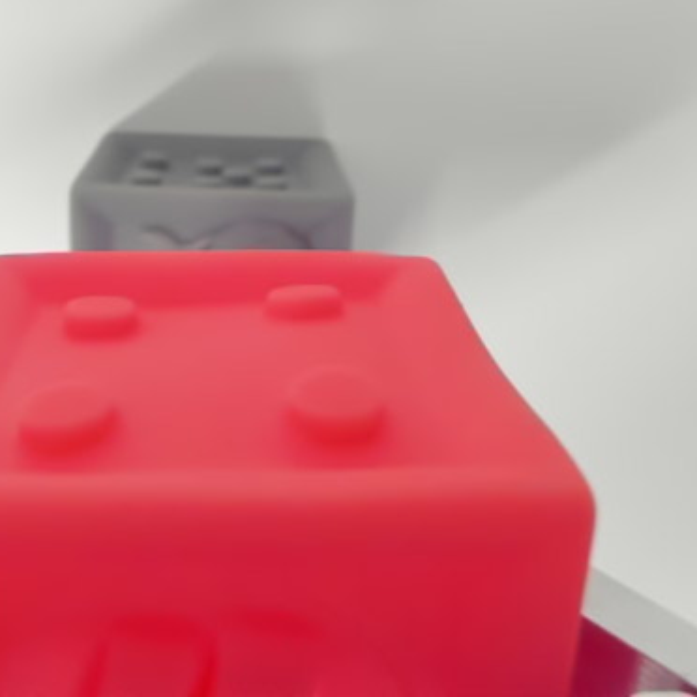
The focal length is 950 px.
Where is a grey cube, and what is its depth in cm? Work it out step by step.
Position in the image: (152, 190)
Opposite edges: (72, 191), (351, 191)
Apparent span = 351 - 72 = 279 px
True span: about 5.2 cm
Depth = focal length * true span / apparent span = 950 * 5.2 / 279 = 17.7 cm
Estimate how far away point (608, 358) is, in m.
0.243
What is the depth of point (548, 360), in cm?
24.3
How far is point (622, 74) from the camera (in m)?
0.222
